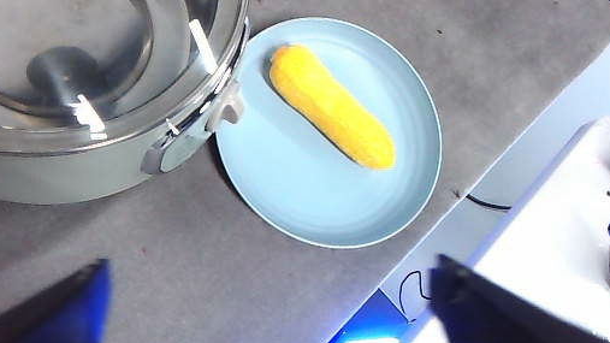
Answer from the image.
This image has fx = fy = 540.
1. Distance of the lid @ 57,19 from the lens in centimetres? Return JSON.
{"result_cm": 35.8}
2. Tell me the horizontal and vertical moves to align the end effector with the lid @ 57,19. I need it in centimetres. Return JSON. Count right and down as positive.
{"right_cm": -14.0, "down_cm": -3.5}
